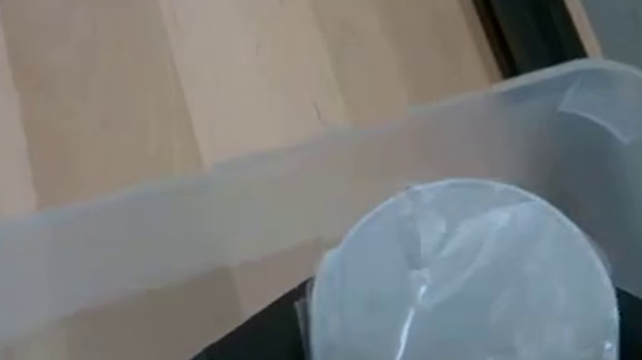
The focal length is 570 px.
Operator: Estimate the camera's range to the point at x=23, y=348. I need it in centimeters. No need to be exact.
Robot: 16cm.
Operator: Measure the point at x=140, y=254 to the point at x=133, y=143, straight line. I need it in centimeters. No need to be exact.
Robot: 3cm.
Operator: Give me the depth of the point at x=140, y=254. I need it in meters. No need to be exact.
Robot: 0.17m.
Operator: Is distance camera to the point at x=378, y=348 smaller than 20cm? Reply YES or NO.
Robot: YES.
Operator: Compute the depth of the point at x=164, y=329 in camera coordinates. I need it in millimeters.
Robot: 160mm.
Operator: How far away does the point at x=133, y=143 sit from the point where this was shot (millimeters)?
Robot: 175mm.
